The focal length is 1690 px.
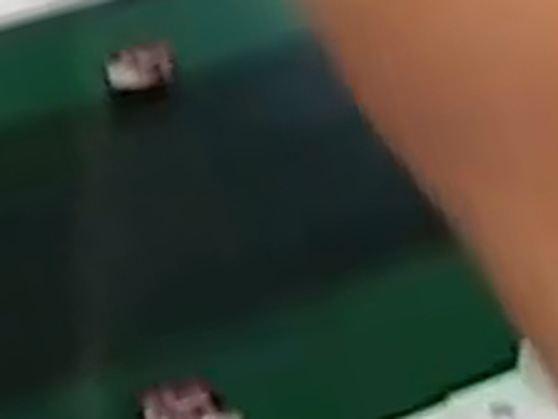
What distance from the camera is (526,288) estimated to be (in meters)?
0.333

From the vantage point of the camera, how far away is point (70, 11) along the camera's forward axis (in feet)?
2.974

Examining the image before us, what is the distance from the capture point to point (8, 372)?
2.943ft

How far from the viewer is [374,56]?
34.0 cm

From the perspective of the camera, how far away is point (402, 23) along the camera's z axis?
1.094 feet

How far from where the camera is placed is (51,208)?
912mm

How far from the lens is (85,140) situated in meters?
0.912

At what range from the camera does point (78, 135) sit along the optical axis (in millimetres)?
912

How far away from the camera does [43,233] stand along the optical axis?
2.982 feet
